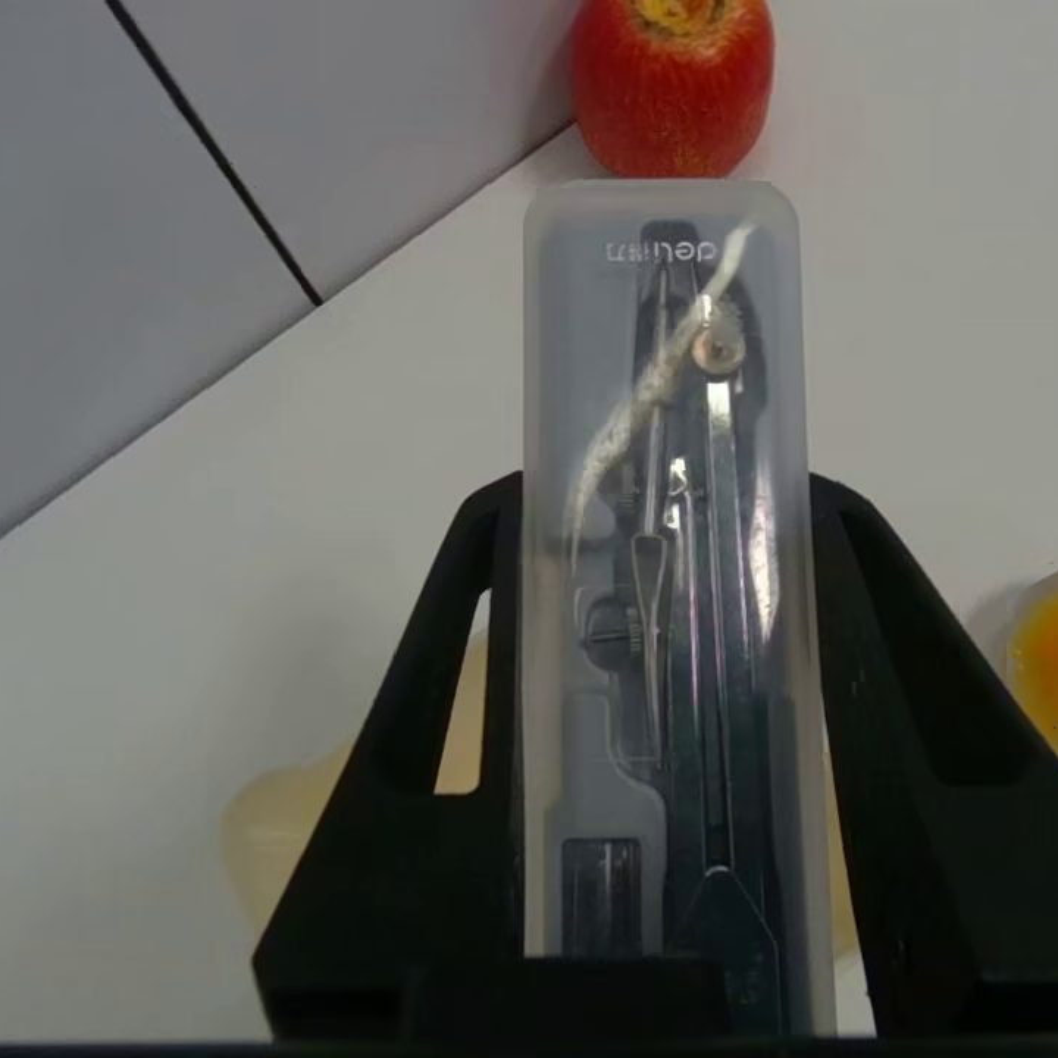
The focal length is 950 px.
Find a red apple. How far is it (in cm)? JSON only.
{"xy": [672, 56], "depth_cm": 32.7}
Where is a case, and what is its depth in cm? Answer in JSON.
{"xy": [672, 710], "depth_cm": 11.0}
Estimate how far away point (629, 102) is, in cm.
33.8
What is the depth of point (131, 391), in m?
0.364
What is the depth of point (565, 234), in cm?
12.2
